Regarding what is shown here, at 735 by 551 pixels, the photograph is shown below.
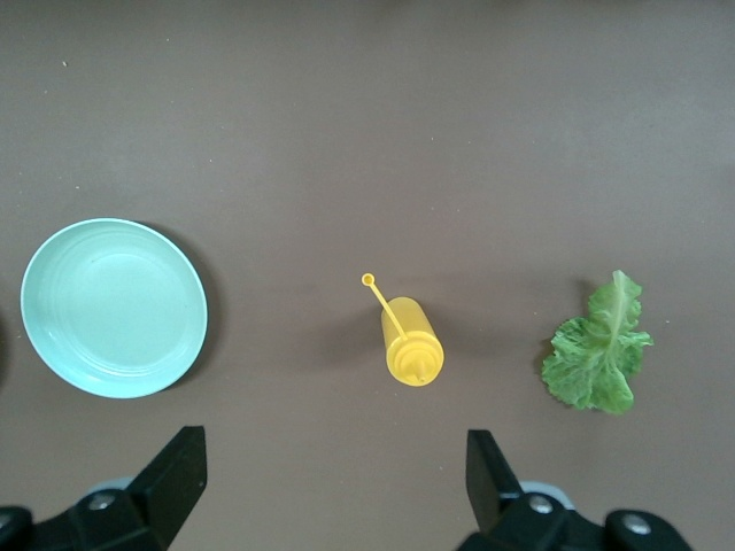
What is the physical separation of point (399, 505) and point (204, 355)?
0.977 feet

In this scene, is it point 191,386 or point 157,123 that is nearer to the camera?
point 157,123

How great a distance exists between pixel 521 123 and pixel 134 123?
0.412m

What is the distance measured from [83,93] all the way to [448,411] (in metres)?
0.532

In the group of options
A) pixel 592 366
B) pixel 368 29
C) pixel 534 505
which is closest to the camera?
pixel 534 505

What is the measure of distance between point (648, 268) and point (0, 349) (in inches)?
29.36

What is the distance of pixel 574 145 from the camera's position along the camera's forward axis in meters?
0.477

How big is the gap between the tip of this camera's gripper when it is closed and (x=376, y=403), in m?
0.369

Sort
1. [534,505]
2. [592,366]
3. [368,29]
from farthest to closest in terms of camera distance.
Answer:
1. [592,366]
2. [368,29]
3. [534,505]

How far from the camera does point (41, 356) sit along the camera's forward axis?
0.481 metres

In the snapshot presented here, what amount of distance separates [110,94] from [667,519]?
81.9 centimetres

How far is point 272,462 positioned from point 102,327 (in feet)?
0.821

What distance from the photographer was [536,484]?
20.33 inches

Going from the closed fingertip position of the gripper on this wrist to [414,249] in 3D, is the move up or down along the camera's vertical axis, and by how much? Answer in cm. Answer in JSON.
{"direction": "up", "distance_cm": 9.0}

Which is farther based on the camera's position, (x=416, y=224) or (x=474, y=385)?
(x=474, y=385)

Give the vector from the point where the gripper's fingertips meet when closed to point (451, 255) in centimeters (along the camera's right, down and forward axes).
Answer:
(10.1, -8.4, 33.1)

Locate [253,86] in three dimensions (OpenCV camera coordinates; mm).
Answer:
(-123, -200, 464)

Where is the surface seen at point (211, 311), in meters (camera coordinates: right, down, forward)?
(-0.179, 0.039, 0.501)

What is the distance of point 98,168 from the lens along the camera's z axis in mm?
475

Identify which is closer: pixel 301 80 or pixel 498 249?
pixel 301 80

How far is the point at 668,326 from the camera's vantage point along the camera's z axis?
0.512m

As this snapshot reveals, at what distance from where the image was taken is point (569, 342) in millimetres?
502

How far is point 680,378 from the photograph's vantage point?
0.522 metres

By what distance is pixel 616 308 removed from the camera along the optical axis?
1.548 feet

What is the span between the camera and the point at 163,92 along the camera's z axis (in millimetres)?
464

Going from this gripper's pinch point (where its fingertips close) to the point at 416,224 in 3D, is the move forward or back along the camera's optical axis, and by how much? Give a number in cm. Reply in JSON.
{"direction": "forward", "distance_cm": 32.5}

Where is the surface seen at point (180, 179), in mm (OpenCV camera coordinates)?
(-205, -106, 478)
